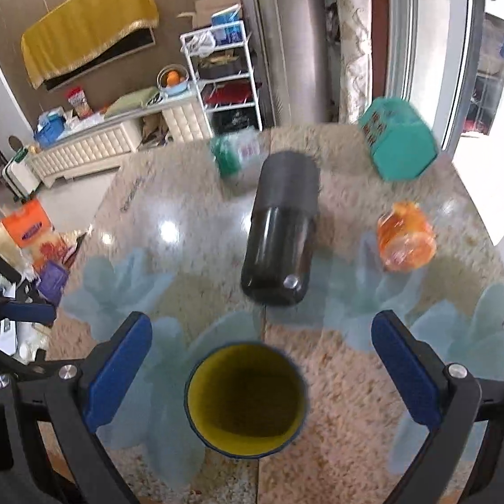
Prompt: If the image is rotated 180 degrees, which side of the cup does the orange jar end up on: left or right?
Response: left

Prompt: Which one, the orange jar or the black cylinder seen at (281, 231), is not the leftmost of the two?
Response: the orange jar

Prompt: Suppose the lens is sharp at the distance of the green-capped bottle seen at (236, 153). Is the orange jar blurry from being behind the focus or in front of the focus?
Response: in front of the focus

